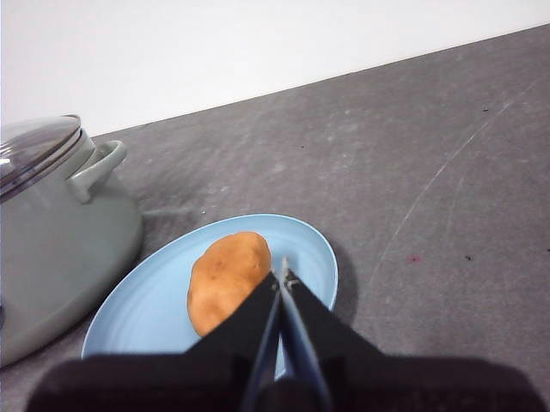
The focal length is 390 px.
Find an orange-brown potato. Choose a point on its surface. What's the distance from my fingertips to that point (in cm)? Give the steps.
Where the fingertips would meet: at (281, 279), depth: about 13.4 cm
Orange-brown potato: at (235, 262), depth: about 27.1 cm
Ahead = object depth - fingertip depth = 27.1 - 13.4 = 13.7 cm
Right of the fingertips: about -3.2 cm
Down from the fingertips: about 1.4 cm
Straight-line distance = sqrt(ahead^2 + right^2 + down^2) = sqrt(13.7^2 + (-3.2)^2 + 1.4^2) = 14.1 cm
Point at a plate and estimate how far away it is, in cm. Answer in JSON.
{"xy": [142, 318], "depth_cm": 32.1}
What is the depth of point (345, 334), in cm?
8.7
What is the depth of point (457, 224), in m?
0.312
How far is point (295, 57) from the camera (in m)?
0.748
